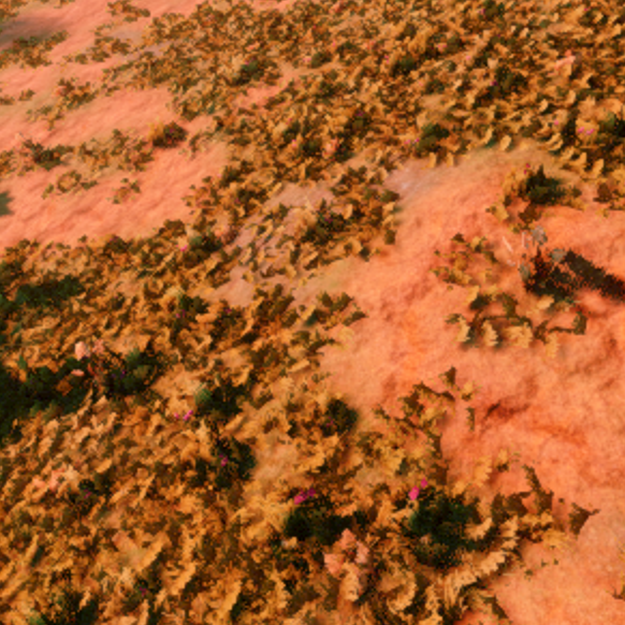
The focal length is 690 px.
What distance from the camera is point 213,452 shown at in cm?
750

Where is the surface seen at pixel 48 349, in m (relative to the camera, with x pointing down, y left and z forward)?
(0.49, 3.89, 9.97)

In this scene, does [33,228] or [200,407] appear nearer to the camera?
[200,407]

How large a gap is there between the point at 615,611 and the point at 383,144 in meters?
7.21

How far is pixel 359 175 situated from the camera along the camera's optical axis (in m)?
10.3

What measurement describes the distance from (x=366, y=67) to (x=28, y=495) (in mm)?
9074

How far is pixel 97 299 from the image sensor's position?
1081cm

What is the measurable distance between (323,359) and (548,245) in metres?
2.83

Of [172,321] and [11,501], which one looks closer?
[11,501]

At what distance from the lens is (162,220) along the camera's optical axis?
39.4 feet

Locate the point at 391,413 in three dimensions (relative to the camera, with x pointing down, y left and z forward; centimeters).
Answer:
(94, -75, 713)

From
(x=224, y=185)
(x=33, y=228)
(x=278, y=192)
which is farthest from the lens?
(x=33, y=228)

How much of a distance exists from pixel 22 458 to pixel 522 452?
18.4 ft

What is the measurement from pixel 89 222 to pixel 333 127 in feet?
16.4

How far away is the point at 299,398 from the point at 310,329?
37.6 inches

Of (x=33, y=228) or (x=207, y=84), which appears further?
(x=207, y=84)

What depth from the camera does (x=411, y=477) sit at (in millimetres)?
6558

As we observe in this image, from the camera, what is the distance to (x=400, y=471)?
6.63 meters

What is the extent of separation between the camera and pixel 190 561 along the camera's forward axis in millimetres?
6639

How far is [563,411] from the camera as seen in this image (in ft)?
21.8

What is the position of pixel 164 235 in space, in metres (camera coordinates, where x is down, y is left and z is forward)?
(-1.36, 2.56, 11.50)

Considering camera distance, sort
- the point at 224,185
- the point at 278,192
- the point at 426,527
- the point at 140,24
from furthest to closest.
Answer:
the point at 140,24
the point at 224,185
the point at 278,192
the point at 426,527

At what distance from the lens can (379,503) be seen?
21.2 feet
